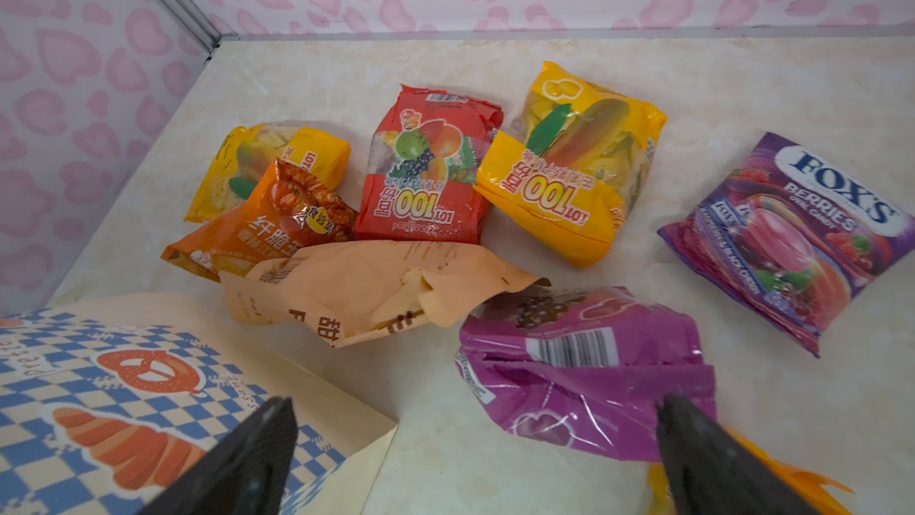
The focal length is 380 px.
Which direction, right or left, is a sideways-moving arm going if it passes over the tan paper packet at pixel x=362, y=291 before the yellow packet at pixel x=563, y=179?
(1) left
(2) right
(2)
If the tan paper packet at pixel x=362, y=291 is to end up where the purple packet at pixel x=571, y=363 is now, must it go left or right in the camera view?
(1) right
(2) left
(1)
After an up-down flip of the picture, where would the large tan-orange snack packet at pixel x=294, y=214 sit relative to the yellow packet at pixel x=563, y=179: right or left?
(1) right
(2) left
(2)
If this photo were flipped left-to-right, would the large tan-orange snack packet at pixel x=294, y=214 appear to the right or left of the purple packet at pixel x=571, y=363?
(1) right
(2) left
(1)
